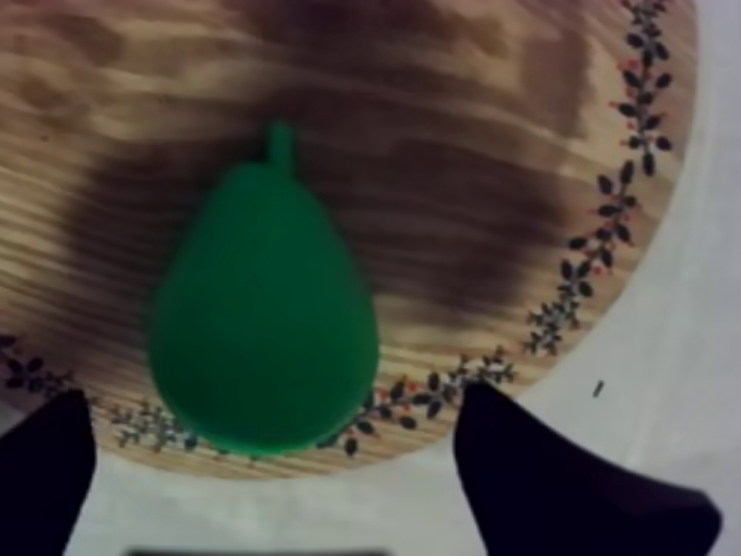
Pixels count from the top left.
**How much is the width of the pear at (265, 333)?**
5.9 centimetres

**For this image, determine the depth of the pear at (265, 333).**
13.8 centimetres

